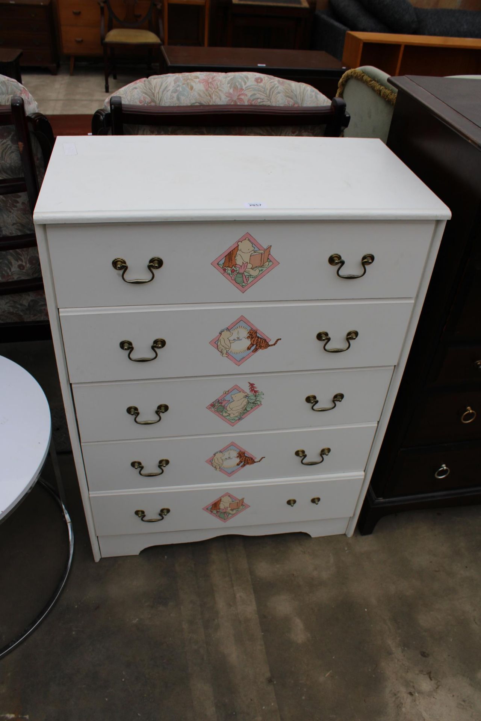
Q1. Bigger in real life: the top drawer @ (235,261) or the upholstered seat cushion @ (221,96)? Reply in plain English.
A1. Between the upholstered seat cushion @ (221,96) and the top drawer @ (235,261), the bigger item is the top drawer.

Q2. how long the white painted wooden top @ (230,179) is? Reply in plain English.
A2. The maximum extent of the white painted wooden top @ (230,179) is roughly 0.84 meters.

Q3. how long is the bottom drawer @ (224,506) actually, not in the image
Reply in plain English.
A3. At full length, the bottom drawer @ (224,506) measures close to 0.69 meters.

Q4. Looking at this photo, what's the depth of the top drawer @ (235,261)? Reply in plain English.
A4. The top drawer @ (235,261) appears at a camera distance of 1.53 meters.

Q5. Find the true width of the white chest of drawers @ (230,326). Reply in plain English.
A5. The span of the white chest of drawers @ (230,326) from edge to edge is 0.80 meters.

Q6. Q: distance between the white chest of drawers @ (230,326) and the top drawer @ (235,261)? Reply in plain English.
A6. The distance from the white chest of drawers @ (230,326) to the top drawer @ (235,261) is 0.16 meters.

